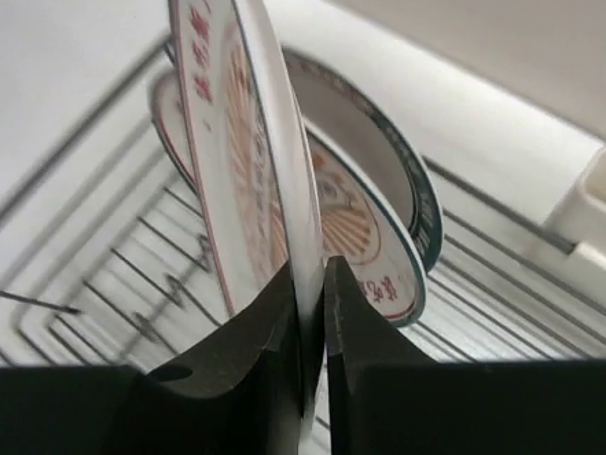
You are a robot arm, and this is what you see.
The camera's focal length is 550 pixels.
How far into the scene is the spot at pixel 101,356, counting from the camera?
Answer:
approx. 41.2 cm
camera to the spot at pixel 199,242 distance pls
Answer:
approx. 43.4 cm
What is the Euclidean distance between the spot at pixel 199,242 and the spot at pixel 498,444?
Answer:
approx. 41.3 cm
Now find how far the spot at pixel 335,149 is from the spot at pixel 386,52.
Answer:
approx. 26.7 cm
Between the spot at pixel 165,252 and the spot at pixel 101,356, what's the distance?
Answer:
approx. 8.9 cm
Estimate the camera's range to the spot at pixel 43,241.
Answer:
approx. 44.9 cm
